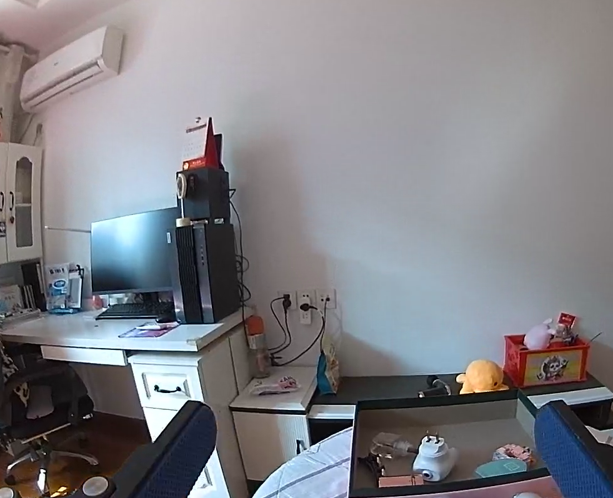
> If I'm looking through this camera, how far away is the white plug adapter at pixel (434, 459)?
Roughly 0.41m
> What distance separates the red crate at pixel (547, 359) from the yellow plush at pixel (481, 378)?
Roughly 0.31m
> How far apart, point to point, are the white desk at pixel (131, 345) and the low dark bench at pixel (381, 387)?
Roughly 0.98m
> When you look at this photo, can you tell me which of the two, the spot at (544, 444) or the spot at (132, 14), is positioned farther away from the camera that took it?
The spot at (132, 14)
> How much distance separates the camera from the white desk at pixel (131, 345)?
Roughly 1.24m
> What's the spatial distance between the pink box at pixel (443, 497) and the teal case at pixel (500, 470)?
Roughly 0.09m
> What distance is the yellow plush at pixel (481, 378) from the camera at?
Roughly 1.22m
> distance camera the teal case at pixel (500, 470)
Roughly 0.36m
